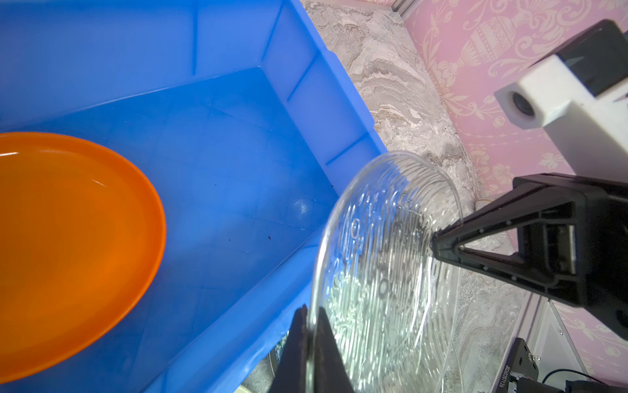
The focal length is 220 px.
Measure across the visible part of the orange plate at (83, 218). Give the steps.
Actual size ~ 14.0 cm
Opposite edges: (83, 140), (83, 348)
Size in pixels = 348 - 140 = 208 px
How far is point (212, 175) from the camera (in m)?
0.233
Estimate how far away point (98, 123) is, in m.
0.197
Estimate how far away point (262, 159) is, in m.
0.265
